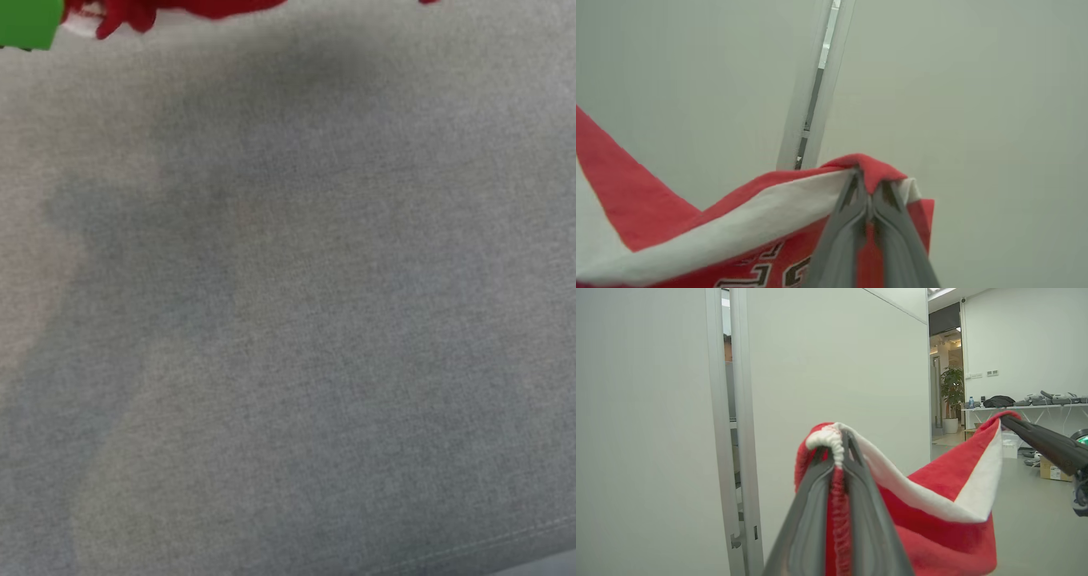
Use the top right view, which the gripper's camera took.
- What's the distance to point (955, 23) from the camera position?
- 55.2 centimetres
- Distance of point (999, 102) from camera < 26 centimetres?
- no
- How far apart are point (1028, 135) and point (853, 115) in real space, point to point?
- 37.0 centimetres
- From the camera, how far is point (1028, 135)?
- 50.8 centimetres
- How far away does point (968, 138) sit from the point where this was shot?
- 53.1 centimetres
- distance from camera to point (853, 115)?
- 57.9 centimetres
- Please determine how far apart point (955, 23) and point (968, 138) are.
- 25.0 centimetres
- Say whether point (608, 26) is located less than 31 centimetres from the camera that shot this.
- no
